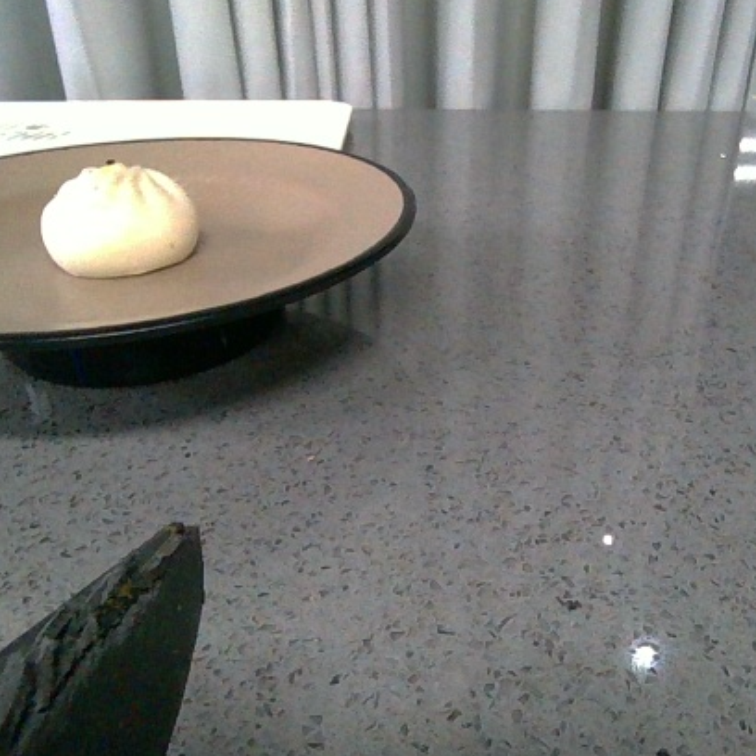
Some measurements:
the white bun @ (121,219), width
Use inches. 2.2 inches
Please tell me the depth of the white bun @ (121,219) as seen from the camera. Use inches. 10.7 inches
